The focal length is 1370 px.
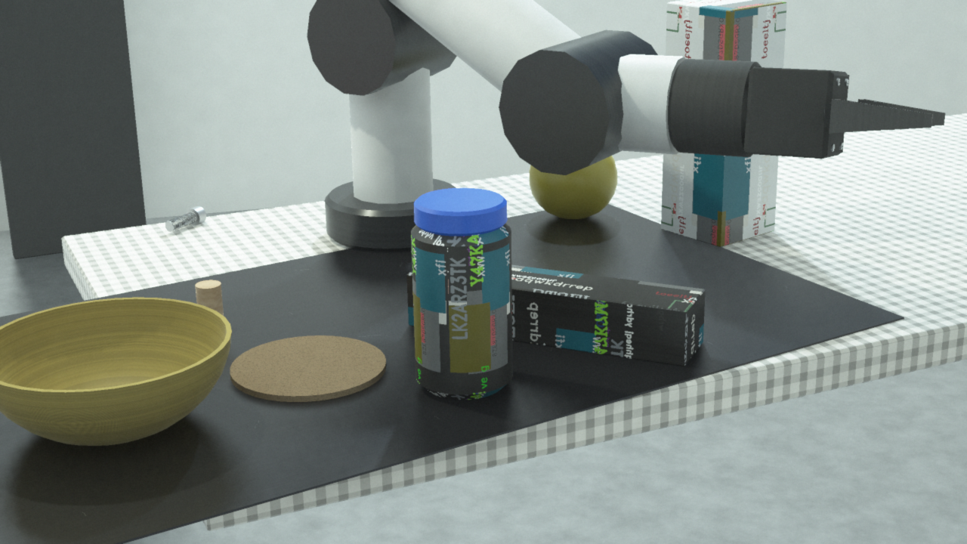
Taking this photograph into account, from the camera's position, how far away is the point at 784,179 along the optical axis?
1.322 meters

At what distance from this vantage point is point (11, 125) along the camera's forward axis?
149.44 inches

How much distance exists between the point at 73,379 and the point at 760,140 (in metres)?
0.470

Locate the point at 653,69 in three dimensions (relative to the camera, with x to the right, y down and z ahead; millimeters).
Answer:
(118, -139, 945)

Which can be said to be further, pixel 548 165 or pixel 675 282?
pixel 675 282

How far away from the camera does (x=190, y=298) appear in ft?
3.372

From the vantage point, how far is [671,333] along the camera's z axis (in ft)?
2.900

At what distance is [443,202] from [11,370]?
0.280 meters

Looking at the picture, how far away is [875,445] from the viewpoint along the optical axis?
2705 mm

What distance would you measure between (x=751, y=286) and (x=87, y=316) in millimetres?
481

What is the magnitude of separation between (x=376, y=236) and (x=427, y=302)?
0.986 feet

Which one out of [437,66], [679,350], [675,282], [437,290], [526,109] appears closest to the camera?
[437,290]

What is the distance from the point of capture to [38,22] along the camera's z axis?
12.294ft

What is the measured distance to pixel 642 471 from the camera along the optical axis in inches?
103.11

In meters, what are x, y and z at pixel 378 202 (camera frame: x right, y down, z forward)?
(-0.087, -0.058, 1.135)

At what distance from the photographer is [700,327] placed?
91.5cm
